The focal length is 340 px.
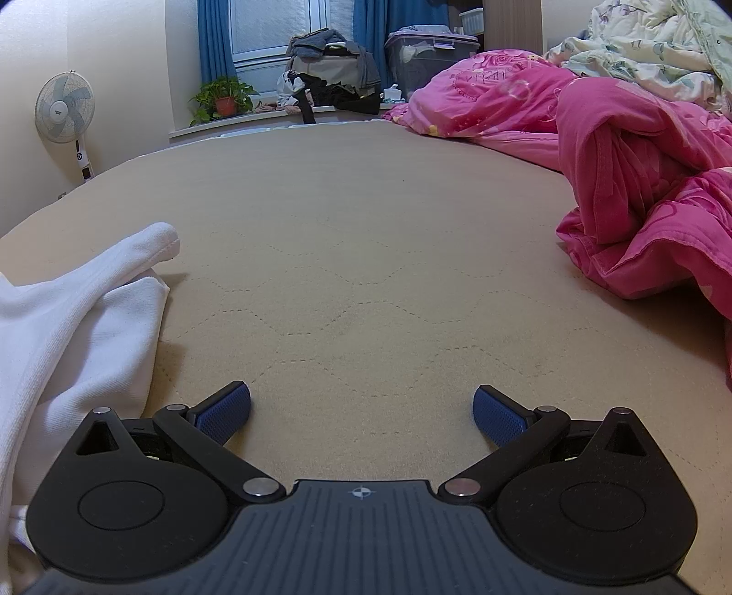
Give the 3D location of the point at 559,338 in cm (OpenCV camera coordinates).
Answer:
(11.8, 1.3, 18.6)

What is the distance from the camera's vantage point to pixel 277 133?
1.097 m

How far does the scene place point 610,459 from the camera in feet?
0.191

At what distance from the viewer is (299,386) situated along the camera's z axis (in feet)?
0.528

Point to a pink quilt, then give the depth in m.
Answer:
(641, 182), 0.178 m

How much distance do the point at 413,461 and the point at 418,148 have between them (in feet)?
2.297

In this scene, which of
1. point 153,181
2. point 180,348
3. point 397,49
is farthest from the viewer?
point 397,49

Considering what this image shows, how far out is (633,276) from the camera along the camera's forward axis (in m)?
0.184

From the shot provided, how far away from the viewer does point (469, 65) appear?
883 mm

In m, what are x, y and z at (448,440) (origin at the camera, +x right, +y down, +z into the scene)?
(0.035, 0.053, 0.137)

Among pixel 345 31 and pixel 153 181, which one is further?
pixel 345 31

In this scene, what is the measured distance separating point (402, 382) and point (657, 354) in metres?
0.180

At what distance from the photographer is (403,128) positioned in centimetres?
104.1

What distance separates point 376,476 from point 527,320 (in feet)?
0.447

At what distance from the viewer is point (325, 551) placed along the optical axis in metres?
0.043

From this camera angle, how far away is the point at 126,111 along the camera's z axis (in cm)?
148.0

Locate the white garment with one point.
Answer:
(69, 321)

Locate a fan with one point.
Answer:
(67, 114)

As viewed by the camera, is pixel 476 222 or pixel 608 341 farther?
pixel 476 222

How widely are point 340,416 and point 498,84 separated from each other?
909mm
